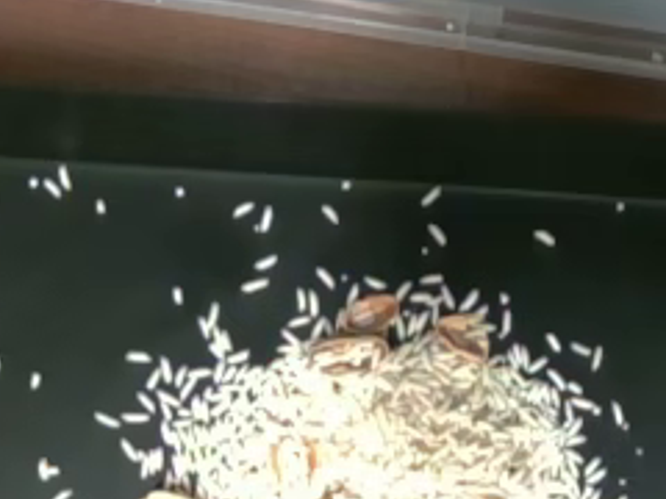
Question: Depth of the spot at [203, 26] from the viewer?
A. 12.6 centimetres
B. 6.1 centimetres
C. 26.1 centimetres
Answer: C.

Question: What's the camera depth reading for the spot at [228, 187]?
A. 137.8 centimetres
B. 25.3 centimetres
C. 44.5 centimetres
D. 78.3 centimetres
Answer: B.

Question: Check: the spot at [439, 151] nearer than 50 centimetres to camera?
A. Yes
B. No
Answer: A.

Question: Distance of the spot at [18, 419] from the lens?
A. 16.1 centimetres
B. 10.4 centimetres
C. 24.8 centimetres
Answer: C.

Question: Camera-to-spot at [509, 339] range?
A. 200.8 centimetres
B. 98.9 centimetres
C. 24.0 centimetres
D. 48.7 centimetres
Answer: C.

Question: Calculate the distance from the spot at [459, 489] to the spot at [509, 339].
A. 13.9 centimetres
B. 7.7 centimetres
C. 25.2 centimetres
D. 4.2 centimetres
Answer: D.

Question: Find the depth of the spot at [559, 464].
A. 23.3 centimetres
B. 15.0 centimetres
Answer: A.

Question: Could you work out the distance between the spot at [18, 419] and the spot at [228, 187]?
A. 4.1 centimetres
B. 8.3 centimetres
Answer: B.

